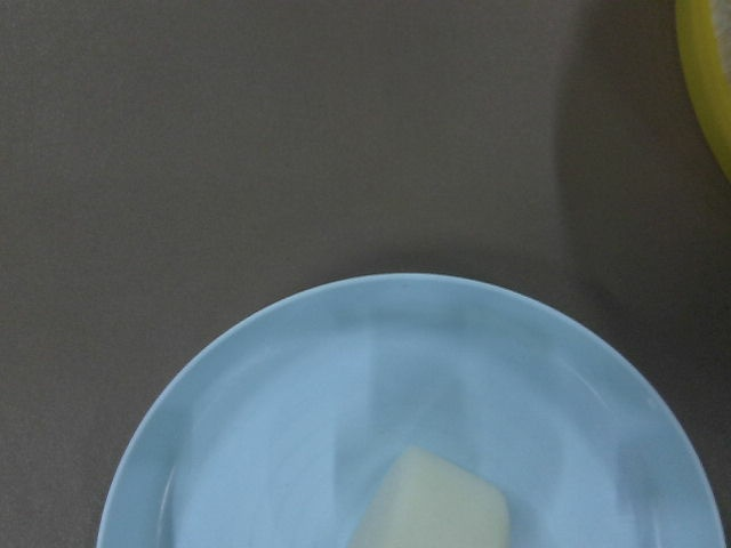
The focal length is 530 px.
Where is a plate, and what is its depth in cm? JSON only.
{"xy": [286, 401], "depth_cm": 17.5}
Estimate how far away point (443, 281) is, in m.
0.158
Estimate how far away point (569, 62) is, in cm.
18.1
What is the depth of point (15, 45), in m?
0.188
